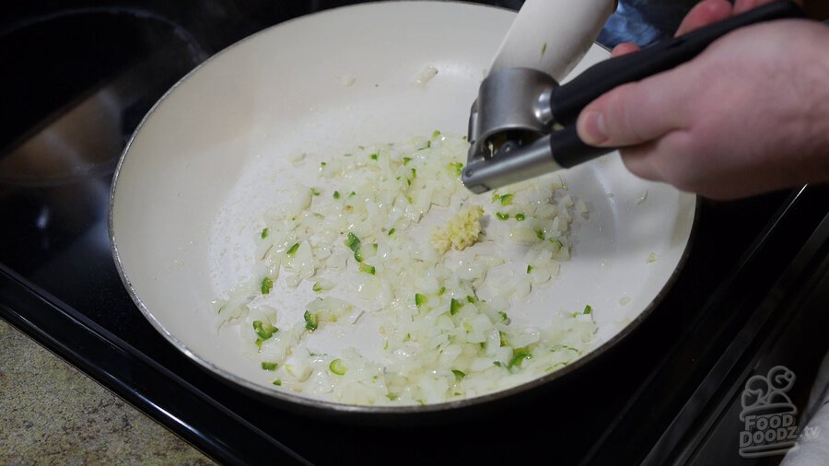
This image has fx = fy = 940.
Question: Guess how far the metal garlic press head near <517, 131> is from the lens.
A) 0.765 metres
B) 0.378 metres
Answer: B)

